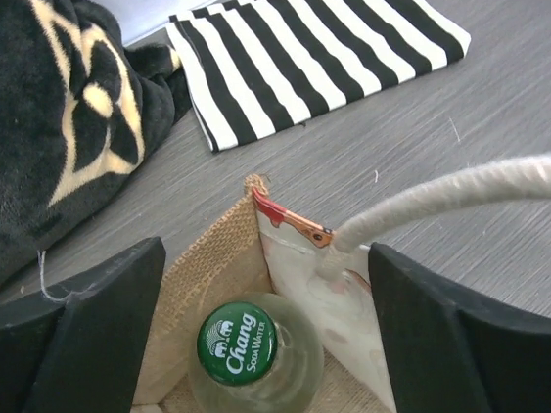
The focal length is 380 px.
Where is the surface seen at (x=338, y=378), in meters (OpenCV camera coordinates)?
(0.044, 0.120, 0.268)

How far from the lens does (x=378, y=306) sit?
13.9cm

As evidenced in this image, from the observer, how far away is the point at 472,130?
1.169 ft

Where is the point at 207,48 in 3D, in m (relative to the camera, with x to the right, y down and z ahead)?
(-0.072, -0.169, 0.407)

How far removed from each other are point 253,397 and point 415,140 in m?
0.280

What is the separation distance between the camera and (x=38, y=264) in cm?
32.1

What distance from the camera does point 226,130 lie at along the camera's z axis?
355 millimetres

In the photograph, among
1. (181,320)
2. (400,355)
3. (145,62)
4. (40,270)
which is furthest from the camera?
(145,62)

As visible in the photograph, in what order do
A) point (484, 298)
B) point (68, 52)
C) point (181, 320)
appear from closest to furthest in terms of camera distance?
point (484, 298), point (181, 320), point (68, 52)

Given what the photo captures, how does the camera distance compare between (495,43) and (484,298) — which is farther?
(495,43)

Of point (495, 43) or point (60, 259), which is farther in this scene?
point (495, 43)

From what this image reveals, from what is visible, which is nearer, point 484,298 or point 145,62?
point 484,298

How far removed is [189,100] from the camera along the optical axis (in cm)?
38.7

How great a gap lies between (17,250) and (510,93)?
44.3cm

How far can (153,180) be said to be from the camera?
354 mm

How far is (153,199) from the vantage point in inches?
13.57

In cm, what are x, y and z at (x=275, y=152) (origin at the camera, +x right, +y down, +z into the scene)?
(0.0, -5.1, 35.9)

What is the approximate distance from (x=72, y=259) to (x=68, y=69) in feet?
0.520

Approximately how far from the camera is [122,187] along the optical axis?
35.2 cm

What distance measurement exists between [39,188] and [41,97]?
5.6 cm

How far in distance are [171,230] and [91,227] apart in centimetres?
7.3

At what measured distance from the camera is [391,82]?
0.379m

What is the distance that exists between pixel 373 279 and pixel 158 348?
4.09 inches
